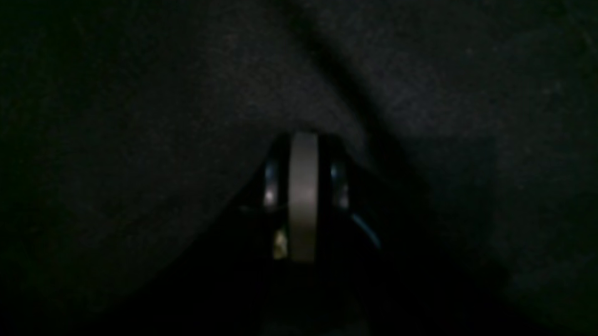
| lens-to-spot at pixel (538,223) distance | 10.1 centimeters |
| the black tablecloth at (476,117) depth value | 9.7 centimeters |
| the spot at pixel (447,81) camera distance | 9.6 centimeters |
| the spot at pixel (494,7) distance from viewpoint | 9.1 centimeters |
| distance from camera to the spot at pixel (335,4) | 9.6 centimeters |
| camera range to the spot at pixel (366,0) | 9.5 centimeters |
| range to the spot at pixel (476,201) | 10.3 centimeters |
